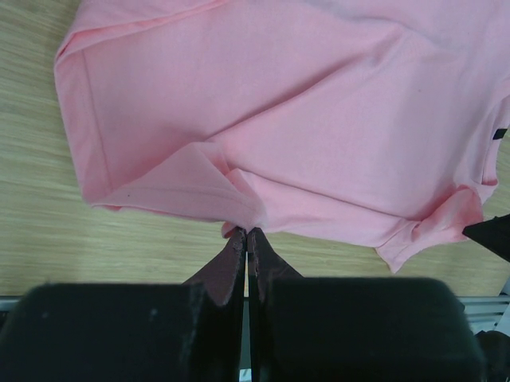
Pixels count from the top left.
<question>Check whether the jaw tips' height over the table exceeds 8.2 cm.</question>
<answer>yes</answer>
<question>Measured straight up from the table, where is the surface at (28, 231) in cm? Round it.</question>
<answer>0 cm</answer>
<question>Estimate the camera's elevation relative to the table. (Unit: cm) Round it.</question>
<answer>27 cm</answer>
